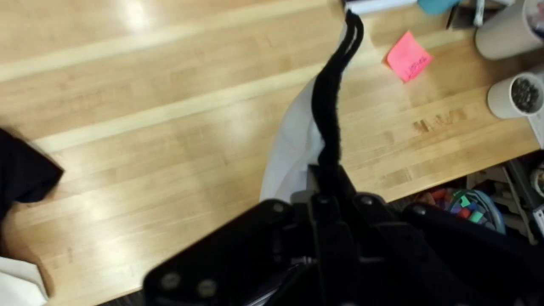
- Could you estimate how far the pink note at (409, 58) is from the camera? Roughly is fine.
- 61 centimeters
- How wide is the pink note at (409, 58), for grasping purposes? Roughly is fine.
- 7 centimeters
